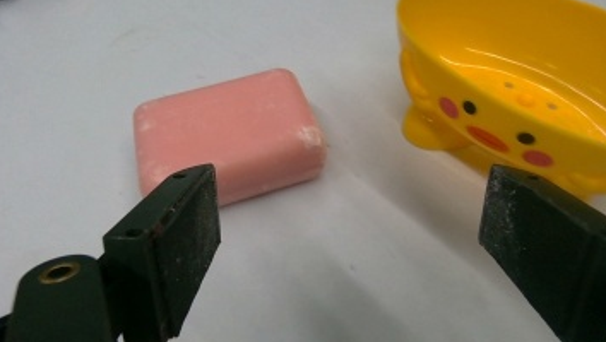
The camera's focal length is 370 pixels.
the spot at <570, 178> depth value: 5.0 inches
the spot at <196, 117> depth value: 6.4 inches
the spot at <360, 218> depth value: 6.4 inches
